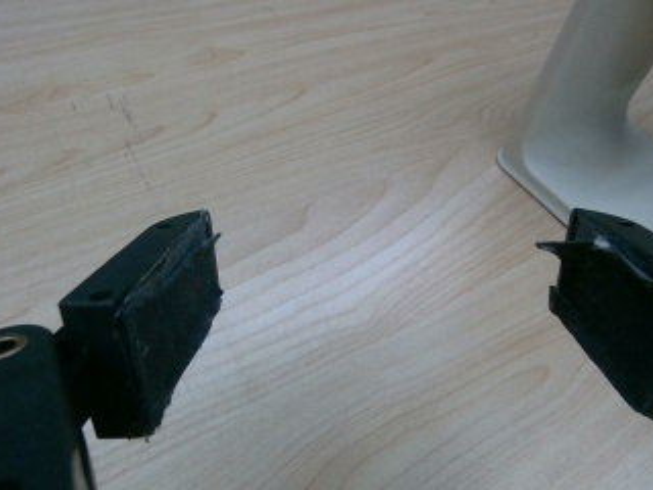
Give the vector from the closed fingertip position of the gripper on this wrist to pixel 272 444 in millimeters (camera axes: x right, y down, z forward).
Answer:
(-33, 79, 61)

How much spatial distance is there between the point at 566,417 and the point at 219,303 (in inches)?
6.04

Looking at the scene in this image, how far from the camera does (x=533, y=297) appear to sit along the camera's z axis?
0.696 feet

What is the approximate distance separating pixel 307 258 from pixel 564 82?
0.530ft

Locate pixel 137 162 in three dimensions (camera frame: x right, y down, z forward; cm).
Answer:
(-10.5, -4.6, 25.6)

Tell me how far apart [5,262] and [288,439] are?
6.07 inches

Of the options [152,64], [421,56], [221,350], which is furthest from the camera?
[421,56]

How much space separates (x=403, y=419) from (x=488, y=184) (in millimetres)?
152

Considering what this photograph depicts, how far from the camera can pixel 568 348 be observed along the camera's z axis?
19.6cm

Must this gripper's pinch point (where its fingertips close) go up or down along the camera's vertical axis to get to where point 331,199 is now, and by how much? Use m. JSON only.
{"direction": "up", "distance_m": 0.021}

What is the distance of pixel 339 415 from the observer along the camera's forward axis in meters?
0.175

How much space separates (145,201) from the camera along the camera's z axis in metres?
0.239

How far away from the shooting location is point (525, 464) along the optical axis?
0.166 meters

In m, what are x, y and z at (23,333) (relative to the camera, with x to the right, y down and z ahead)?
(-0.047, 0.014, 0.073)

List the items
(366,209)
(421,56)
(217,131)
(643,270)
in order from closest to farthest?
(643,270) → (366,209) → (217,131) → (421,56)

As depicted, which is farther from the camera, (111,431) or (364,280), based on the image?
(364,280)

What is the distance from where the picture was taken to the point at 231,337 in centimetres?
19.4

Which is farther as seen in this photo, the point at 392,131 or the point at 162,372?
the point at 392,131

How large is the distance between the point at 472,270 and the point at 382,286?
0.048m

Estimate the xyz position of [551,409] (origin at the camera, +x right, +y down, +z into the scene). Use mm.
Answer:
(95, 69, 179)

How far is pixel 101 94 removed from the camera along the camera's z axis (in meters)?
0.292

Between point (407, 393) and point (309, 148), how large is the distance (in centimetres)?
15.6

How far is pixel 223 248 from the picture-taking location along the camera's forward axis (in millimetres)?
223

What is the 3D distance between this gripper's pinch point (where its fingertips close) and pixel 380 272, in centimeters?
11.3

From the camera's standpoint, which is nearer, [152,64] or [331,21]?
[152,64]

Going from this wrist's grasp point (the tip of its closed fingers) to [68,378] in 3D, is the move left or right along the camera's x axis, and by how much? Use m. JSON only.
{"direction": "left", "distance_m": 0.050}

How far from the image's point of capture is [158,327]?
80 mm
